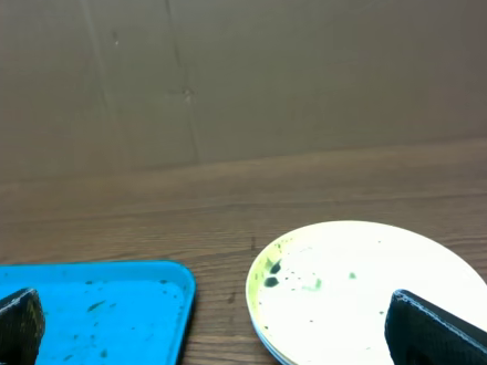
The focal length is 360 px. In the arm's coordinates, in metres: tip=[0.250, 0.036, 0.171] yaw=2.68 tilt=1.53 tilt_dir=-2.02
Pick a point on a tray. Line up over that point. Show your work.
Tray: pixel (83, 300)
Spot straight below the gripper: below the image
Offset right in the image ≈ -0.174 m
Offset up in the image ≈ 0.207 m
Image right, in the arm's axes = (cos(yaw), sin(yaw)) = (cos(2.68), sin(2.68)) = (-0.895, 0.445)
Image up, in the arm's axes = (-sin(yaw), cos(yaw)) = (-0.445, -0.895)
Move = offset right × image right + offset up × image up = -0.174 × (-0.895, 0.445) + 0.207 × (-0.445, -0.895) = (0.064, -0.263) m
New position = tip + move = (0.250, 0.036) + (0.064, -0.263) = (0.314, -0.227) m
Distance to move = √(0.064² + (-0.263)²) = 0.271 m
Already lined up (within 0.02 m)? 0.271 ≥ 0.02, so no
